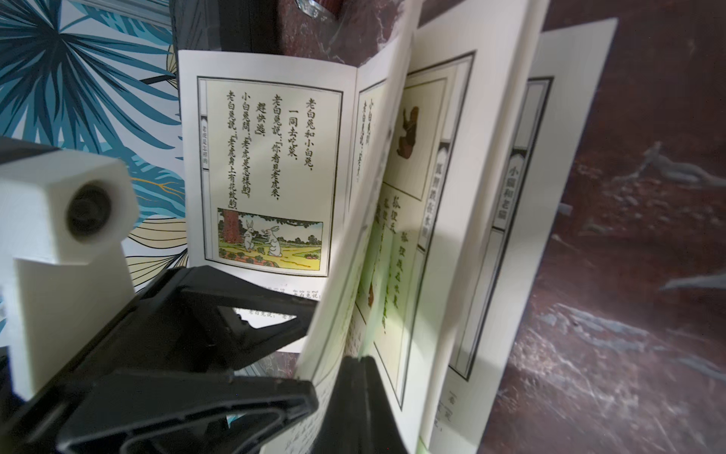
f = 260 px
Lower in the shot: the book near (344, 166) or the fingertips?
the fingertips
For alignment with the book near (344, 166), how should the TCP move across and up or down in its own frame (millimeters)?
left 12 millimeters / up 35 millimeters
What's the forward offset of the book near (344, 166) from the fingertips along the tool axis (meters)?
around 0.136 meters
